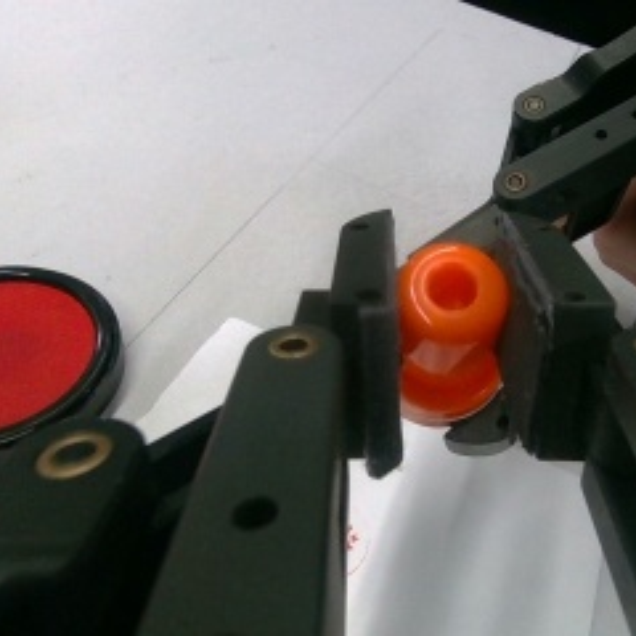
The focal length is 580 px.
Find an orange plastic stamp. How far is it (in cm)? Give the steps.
Location: (454, 298)
Edges: (453, 245), (453, 420)
Size in the image = 420 - 245 = 175 px
Actual size ~ 3.1 cm
Depth = focal length * actual size / size in the image = 580 * 3.1 / 175 = 10.3 cm
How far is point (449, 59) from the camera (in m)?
0.371
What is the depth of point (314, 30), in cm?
36.1
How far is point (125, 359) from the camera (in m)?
0.191
